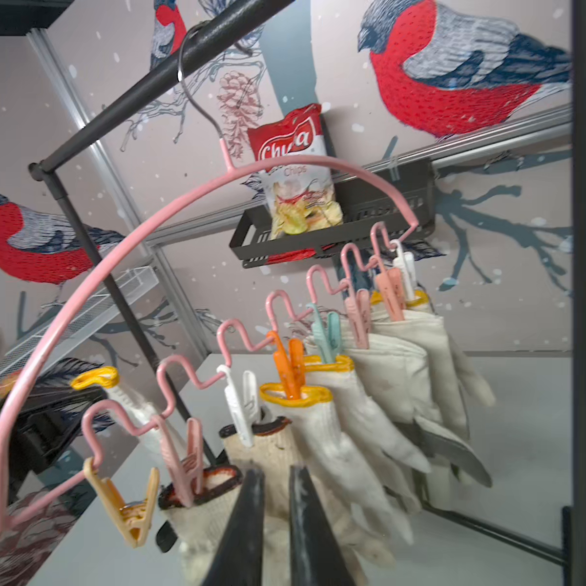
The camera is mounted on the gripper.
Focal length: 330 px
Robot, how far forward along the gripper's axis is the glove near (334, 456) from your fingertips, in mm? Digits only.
135
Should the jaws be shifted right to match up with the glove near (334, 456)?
Yes
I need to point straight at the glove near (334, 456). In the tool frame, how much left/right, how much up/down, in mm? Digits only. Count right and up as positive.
53, -164
